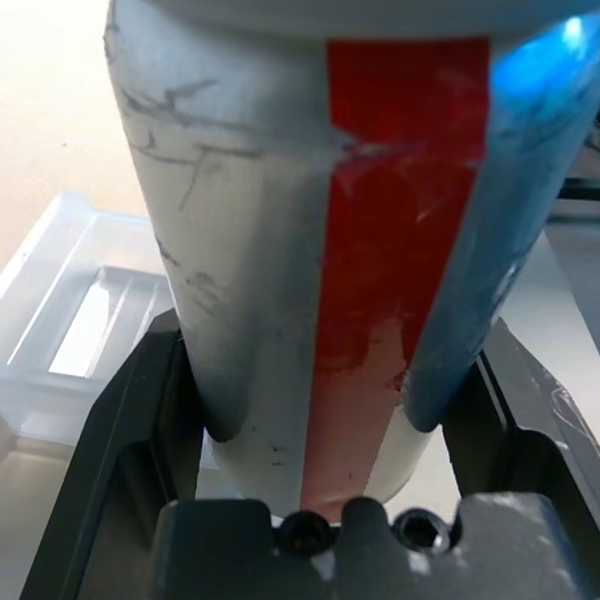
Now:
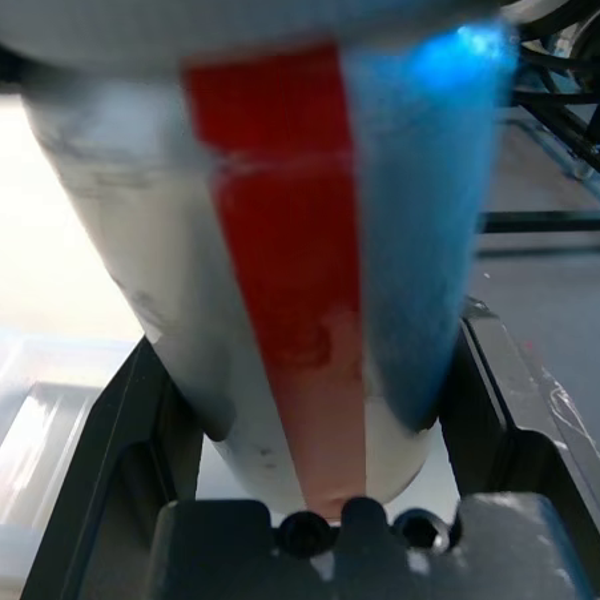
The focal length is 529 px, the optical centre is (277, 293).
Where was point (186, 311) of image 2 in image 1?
moved
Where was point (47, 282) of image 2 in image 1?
[105, 176]
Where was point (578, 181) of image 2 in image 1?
[597, 151]
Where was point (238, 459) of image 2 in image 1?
on the gripper
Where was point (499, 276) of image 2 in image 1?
hidden
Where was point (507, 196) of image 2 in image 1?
hidden
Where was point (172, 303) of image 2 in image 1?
moved
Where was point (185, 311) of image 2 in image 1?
moved
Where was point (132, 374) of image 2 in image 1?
on the gripper
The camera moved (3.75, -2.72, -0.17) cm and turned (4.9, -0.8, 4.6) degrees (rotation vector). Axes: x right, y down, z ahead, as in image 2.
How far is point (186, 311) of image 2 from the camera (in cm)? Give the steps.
Match in image 1: it moved, so can't triangulate
Depth ≈ 6.5 cm
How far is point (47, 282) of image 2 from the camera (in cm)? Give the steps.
Match in image 1: (105, 176)
Lens distortion: small
Corrected for the turn = (105, 176) rotated by (-4.9, 0.8, -4.6) degrees = (109, 237)
Disparity in x = 109 − 47 = 62 px
Pixels from centre = 109 − 277 = -168 px
Depth = (focal length × move right − pixels from centre × move ahead) ÷ disparity = (529 × 3.75 − (-168) × (-0.17)) ÷ 62 = (1983.75 − 28.56) ÷ 62 = 1955.19 ÷ 62 = 31.5 cm
